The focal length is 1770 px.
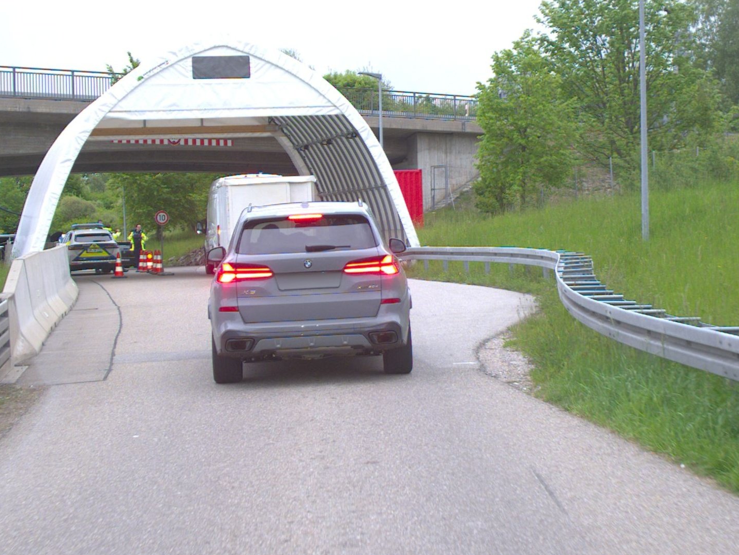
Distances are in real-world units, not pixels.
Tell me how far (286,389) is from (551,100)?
143ft

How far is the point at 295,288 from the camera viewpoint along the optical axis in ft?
53.6

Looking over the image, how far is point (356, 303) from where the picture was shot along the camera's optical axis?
53.7 feet

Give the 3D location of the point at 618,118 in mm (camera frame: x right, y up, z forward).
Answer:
(9408, 5947, 66938)

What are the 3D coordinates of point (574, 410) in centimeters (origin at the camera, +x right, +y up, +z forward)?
(166, -107, 1437)

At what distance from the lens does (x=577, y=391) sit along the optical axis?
15206mm

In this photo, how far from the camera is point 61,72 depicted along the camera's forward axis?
66.2 metres

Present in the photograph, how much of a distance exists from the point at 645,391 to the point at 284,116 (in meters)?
36.7

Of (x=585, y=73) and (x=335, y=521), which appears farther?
(x=585, y=73)

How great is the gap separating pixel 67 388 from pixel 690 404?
324 inches

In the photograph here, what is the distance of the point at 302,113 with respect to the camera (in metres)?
49.5

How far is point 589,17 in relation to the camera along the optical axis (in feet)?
220

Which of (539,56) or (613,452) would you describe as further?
(539,56)

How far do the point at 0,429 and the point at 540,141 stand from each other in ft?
152

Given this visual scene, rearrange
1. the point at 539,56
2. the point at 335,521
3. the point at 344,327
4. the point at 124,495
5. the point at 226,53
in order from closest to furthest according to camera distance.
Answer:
the point at 335,521, the point at 124,495, the point at 344,327, the point at 226,53, the point at 539,56

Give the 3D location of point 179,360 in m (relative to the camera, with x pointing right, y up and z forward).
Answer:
(-2.26, -0.98, 21.08)

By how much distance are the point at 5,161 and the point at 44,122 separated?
560cm

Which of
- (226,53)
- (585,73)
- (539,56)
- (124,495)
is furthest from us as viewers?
(585,73)

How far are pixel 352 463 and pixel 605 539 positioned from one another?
3.42 metres

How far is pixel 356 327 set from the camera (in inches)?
645

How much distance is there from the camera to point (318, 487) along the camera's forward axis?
10.8 meters

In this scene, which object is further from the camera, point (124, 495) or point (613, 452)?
point (613, 452)

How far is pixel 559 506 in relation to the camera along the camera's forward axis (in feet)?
31.8
